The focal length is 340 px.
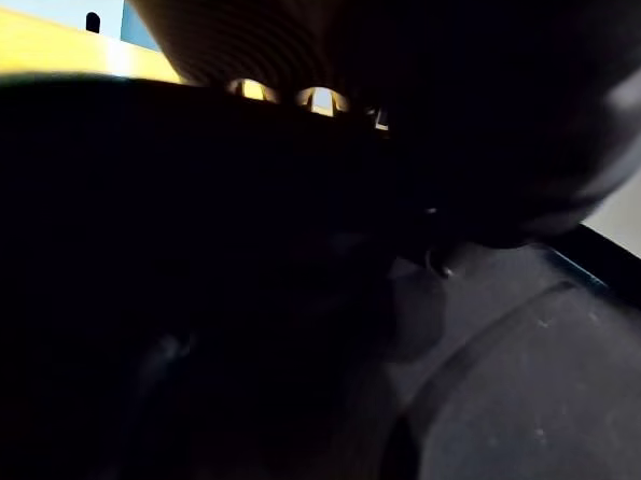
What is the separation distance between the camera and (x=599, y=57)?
0.043m

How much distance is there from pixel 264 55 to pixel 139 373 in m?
0.068

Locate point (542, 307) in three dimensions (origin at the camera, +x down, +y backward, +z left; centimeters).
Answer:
(1.9, -9.4, -6.4)

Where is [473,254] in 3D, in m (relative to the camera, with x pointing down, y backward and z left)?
(0.004, -0.094, -0.043)

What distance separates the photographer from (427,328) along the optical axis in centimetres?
8.2

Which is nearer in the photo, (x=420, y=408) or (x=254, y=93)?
(x=420, y=408)

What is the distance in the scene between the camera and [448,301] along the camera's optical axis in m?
0.087

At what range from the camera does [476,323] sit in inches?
3.37

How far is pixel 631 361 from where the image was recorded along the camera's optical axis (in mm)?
87

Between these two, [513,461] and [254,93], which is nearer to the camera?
[513,461]

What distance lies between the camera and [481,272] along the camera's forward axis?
0.307 feet

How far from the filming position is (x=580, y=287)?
10.5 centimetres

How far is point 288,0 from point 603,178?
65mm

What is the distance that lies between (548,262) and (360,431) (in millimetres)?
82

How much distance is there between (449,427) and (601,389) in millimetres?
44

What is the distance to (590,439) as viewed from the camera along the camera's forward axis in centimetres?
6.9

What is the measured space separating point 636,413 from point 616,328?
0.029 m

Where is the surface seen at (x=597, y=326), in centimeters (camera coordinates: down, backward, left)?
(2.5, -9.4, -8.1)

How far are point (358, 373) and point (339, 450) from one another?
16 millimetres

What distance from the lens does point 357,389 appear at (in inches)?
2.79
